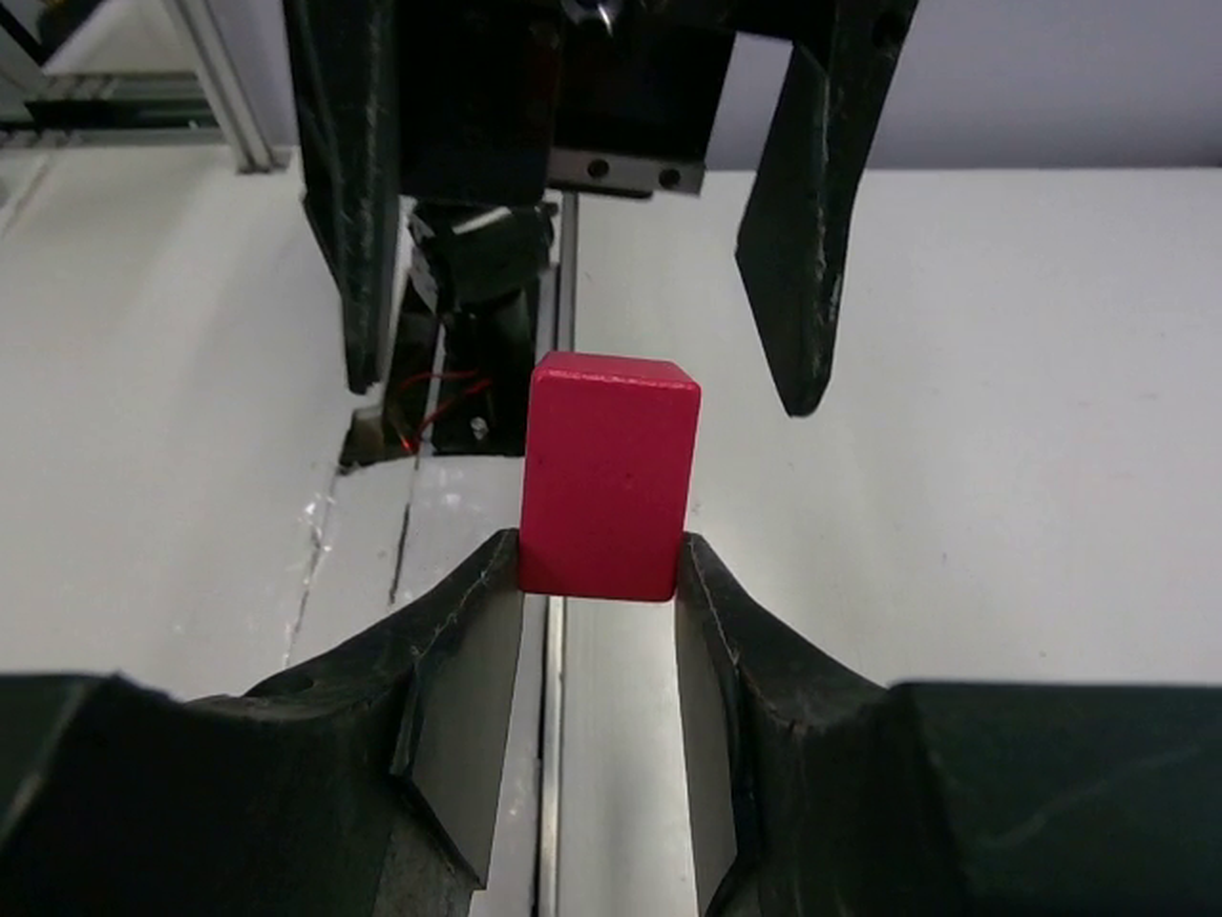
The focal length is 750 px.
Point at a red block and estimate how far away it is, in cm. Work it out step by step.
Location: (613, 419)
Endpoints: (525, 470), (689, 485)
Size in pixels = sqrt((689 - 525)^2 + (485 - 470)^2) = 165 px
True size: about 3.0 cm
Depth = focal length * true size / size in pixels = 750 * 3.0 / 165 = 13.6 cm
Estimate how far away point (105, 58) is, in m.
0.883
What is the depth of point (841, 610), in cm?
45.2
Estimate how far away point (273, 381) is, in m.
0.569
